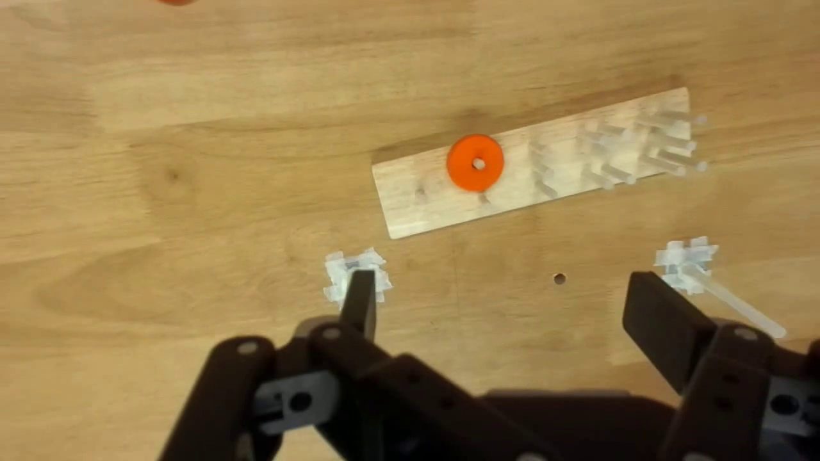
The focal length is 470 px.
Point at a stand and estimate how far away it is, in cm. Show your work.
Location: (405, 209)
Endpoints: (381, 206), (690, 129)
Size in pixels = √((690 − 381)² + (206 − 129)²) = 318 px
Real size ≈ 21.3 cm
Distance from the camera = focal length × real size / size in pixels = 470 × 21.3 / 318 = 31.5 cm
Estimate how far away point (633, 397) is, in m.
0.097
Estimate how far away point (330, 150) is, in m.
0.312
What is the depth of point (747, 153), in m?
0.334
